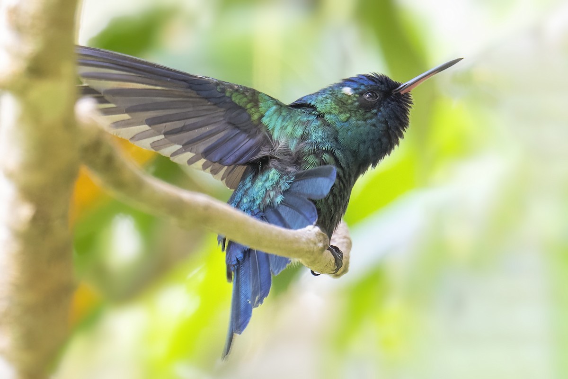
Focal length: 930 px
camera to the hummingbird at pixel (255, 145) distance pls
9.2 inches

